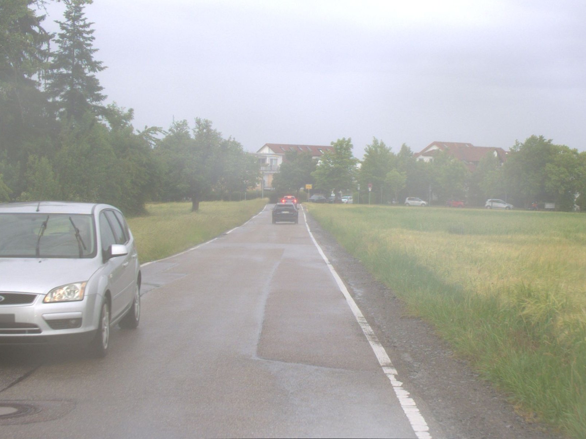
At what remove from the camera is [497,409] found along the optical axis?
9.30m

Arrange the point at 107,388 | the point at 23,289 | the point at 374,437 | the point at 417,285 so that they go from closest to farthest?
1. the point at 374,437
2. the point at 107,388
3. the point at 23,289
4. the point at 417,285

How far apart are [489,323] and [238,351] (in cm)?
265

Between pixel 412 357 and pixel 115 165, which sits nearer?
pixel 412 357

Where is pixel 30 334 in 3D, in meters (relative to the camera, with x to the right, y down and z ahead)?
(-2.47, 1.08, 11.88)

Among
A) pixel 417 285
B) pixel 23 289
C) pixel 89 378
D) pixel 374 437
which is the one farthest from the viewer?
pixel 417 285

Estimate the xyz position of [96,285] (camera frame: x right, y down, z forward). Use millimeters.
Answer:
(-1903, 634, 12161)

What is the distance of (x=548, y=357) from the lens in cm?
1022

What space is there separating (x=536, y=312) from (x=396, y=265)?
1218 cm

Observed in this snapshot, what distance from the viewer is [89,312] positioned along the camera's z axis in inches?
472

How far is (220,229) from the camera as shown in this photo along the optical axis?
194 feet

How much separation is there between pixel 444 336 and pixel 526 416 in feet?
15.7

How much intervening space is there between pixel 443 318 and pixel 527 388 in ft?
17.5

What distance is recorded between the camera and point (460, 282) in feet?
61.0

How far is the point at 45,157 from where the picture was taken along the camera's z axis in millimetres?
69456

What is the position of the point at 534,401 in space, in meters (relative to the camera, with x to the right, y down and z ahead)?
(1.77, 1.33, 9.20)

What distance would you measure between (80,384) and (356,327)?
534 cm

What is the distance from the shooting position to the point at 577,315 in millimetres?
11172

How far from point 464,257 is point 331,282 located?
2.83m

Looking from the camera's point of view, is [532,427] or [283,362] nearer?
[532,427]

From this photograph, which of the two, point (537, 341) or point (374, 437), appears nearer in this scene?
point (374, 437)

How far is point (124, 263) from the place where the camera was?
519 inches

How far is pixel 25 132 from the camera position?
247 feet
